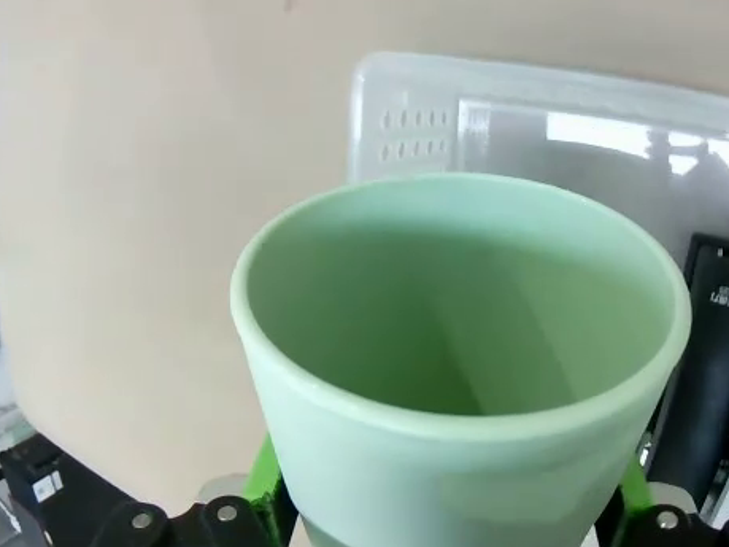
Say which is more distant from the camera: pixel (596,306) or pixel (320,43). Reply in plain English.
Of pixel (596,306) and pixel (320,43), the more remote from the camera is pixel (320,43).
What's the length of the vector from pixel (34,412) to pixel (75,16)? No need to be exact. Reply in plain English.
Straight-line distance, pixel (34,412) to pixel (75,16): 53 centimeters.
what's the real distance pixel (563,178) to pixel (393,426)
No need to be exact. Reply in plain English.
distance from pixel (563,178) to pixel (393,426) is roughly 19 centimeters
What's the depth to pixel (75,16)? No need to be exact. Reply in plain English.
Pixel (75,16) sits 39 centimeters from the camera.
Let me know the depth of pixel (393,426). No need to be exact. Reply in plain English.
Pixel (393,426) has a depth from the camera of 7 centimeters.
